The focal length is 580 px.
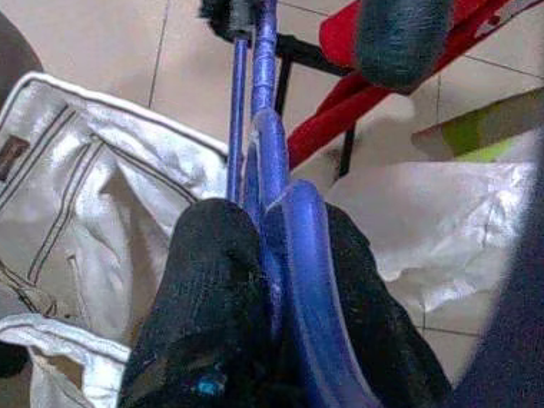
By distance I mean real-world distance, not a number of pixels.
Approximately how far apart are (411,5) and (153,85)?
804mm

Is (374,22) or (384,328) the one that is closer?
(384,328)

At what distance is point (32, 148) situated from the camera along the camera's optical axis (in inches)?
13.42

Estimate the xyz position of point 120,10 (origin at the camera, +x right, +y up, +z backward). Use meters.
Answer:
(-0.232, 0.297, -0.857)

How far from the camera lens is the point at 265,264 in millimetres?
80

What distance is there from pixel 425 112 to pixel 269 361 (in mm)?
996

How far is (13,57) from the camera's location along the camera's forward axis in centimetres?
41.0

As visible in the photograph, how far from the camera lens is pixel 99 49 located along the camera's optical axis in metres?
0.835

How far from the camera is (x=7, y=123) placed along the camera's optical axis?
0.322m

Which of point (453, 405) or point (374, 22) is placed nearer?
point (453, 405)

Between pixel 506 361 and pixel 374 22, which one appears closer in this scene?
pixel 506 361

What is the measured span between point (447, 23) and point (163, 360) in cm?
7.3

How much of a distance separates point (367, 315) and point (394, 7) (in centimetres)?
5.5

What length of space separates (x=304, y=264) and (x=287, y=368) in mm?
12

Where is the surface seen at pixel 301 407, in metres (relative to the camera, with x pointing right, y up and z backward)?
(0.003, -0.022, -0.062)

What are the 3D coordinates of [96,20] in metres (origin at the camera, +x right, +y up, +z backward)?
(-0.265, 0.277, -0.840)

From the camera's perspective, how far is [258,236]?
83 millimetres

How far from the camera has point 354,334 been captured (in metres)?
0.065

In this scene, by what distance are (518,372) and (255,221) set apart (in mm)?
48

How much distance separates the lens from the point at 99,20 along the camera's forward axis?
841 mm

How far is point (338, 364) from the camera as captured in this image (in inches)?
2.44
